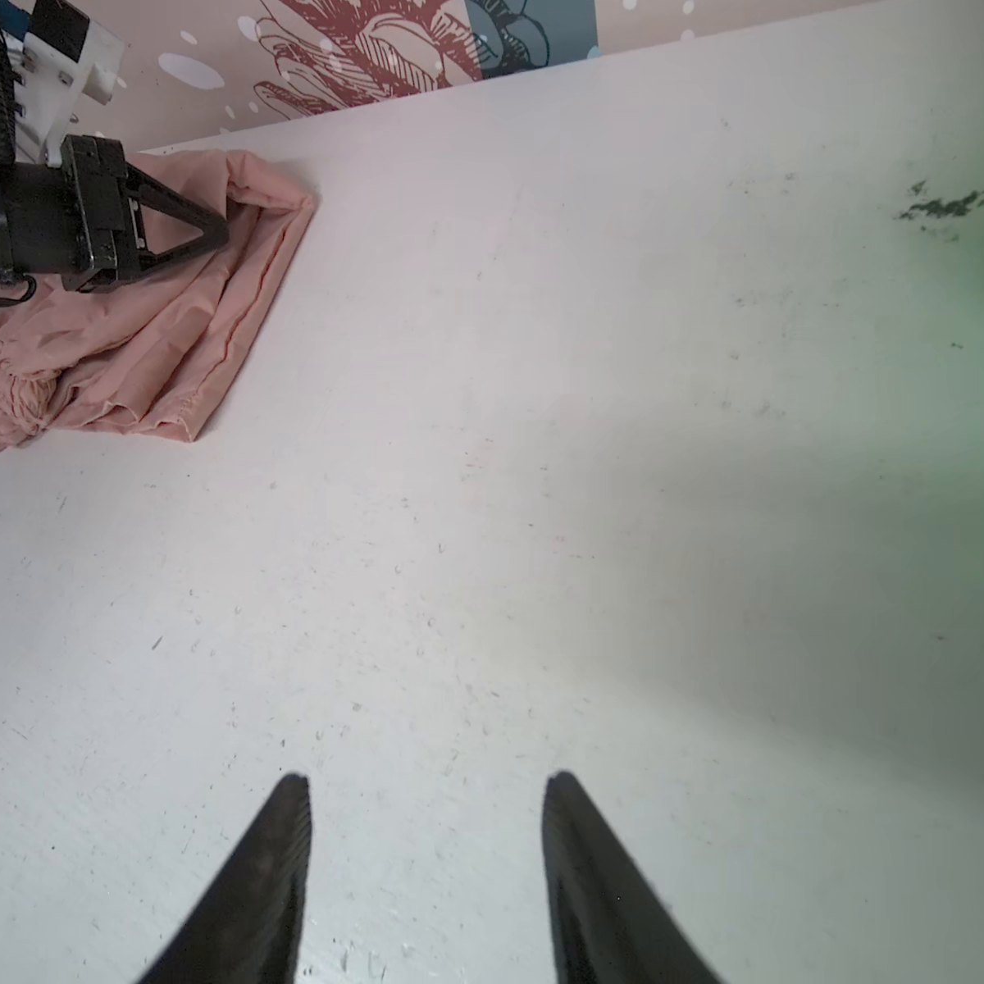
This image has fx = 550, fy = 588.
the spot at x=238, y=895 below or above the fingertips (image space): below
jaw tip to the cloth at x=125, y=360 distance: 39.9 centimeters
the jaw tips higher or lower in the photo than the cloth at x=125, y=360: lower
